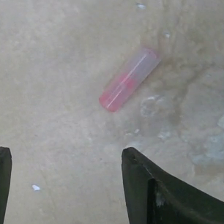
Could you estimate how far the pinkish-red pen cap at <128, 77> is from the camera? -> It's about 17.5 centimeters away.
open gripper how much for the pinkish-red pen cap at <128, 77>? -> 1.3 centimeters or so.
What is the longest measurement of the pinkish-red pen cap at <128, 77>? -> About 4.3 centimeters, I think.
